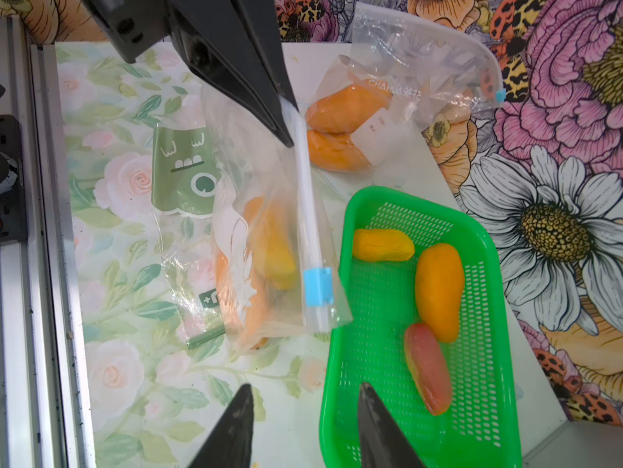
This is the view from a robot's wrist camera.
the spot at <434, 144>/the spot at <44, 248> closer to camera: the spot at <44, 248>
the spot at <88, 92> camera distance: 449 mm
the spot at <71, 97> observed depth: 438 mm
distance from camera to the spot at <587, 388>: 439 mm
3D distance between the spot at <587, 388> and the spot at <220, 444>: 641 mm
depth order the spot at <220, 444> vs the spot at <359, 269> - farther: the spot at <359, 269>
